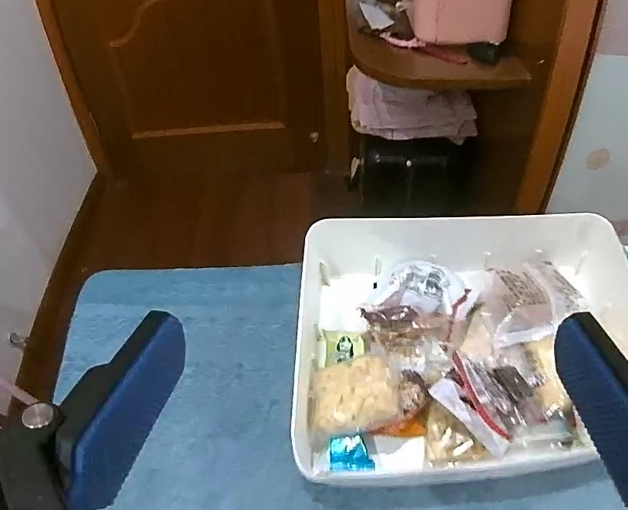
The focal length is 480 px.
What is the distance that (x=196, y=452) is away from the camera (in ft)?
1.333

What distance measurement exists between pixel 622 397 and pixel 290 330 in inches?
16.51

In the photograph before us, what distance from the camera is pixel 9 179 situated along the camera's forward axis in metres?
1.098

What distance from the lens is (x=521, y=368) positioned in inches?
15.24

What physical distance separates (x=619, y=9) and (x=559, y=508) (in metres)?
0.671

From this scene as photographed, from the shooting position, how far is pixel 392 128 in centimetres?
100.4

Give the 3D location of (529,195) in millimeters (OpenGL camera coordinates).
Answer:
(400, 104, -813)

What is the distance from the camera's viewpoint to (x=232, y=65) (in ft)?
4.297

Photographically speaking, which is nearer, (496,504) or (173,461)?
(496,504)

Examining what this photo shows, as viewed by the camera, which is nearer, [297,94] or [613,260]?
[613,260]

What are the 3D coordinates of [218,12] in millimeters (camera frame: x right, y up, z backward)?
(-280, 659, -1175)

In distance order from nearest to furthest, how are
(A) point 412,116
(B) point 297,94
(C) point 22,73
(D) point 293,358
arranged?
(D) point 293,358
(A) point 412,116
(C) point 22,73
(B) point 297,94

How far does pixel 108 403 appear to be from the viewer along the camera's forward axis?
8.2cm

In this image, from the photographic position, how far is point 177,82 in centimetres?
135.1

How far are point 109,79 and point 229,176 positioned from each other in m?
0.537

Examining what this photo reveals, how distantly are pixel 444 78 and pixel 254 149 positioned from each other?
0.922 m

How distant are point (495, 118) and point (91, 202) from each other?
1336mm

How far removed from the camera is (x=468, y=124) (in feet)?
3.306

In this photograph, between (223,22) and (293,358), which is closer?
(293,358)

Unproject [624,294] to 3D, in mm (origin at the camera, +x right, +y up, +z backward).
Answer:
(297, -48, -388)

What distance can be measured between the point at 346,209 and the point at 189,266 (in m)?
0.518

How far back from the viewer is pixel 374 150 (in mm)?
1068

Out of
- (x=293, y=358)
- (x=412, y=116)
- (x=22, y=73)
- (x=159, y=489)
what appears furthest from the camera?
(x=22, y=73)
